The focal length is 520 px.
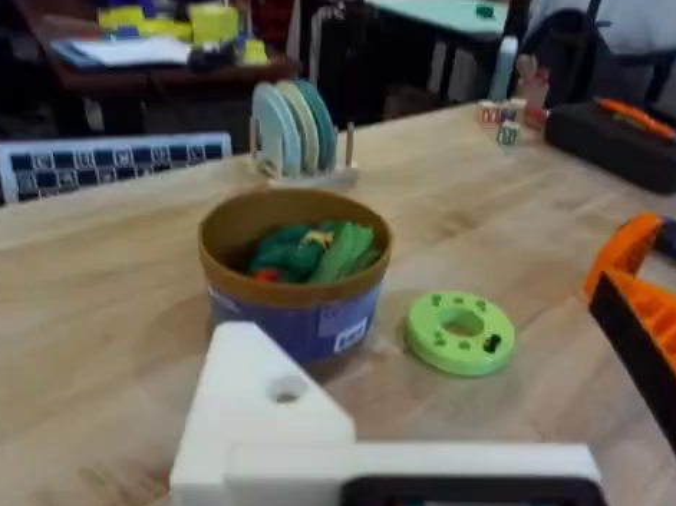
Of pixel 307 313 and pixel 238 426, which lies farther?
pixel 307 313

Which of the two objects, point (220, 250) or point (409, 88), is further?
point (409, 88)

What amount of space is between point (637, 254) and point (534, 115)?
543 millimetres

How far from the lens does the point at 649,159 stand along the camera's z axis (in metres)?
0.719

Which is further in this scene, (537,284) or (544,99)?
(544,99)

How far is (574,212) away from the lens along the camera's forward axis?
656 mm

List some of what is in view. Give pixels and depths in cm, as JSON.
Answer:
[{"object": "bucket", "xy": [296, 314], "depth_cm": 31.2}, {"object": "green disc", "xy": [459, 333], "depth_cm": 43.1}]

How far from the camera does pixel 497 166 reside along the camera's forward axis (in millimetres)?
759

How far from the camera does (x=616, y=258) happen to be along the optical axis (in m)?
0.471

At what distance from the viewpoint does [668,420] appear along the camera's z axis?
4.93 inches

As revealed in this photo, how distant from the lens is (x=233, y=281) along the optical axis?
0.315 metres

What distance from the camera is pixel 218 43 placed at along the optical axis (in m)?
1.507

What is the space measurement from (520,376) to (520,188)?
367mm

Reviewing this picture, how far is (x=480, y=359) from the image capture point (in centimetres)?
38.5

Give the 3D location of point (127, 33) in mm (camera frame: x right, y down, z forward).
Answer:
(-635, -661, 1604)

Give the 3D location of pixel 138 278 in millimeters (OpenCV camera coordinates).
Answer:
(-177, 23, 470)

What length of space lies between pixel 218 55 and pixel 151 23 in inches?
16.18

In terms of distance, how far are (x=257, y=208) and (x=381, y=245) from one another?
10.7 cm
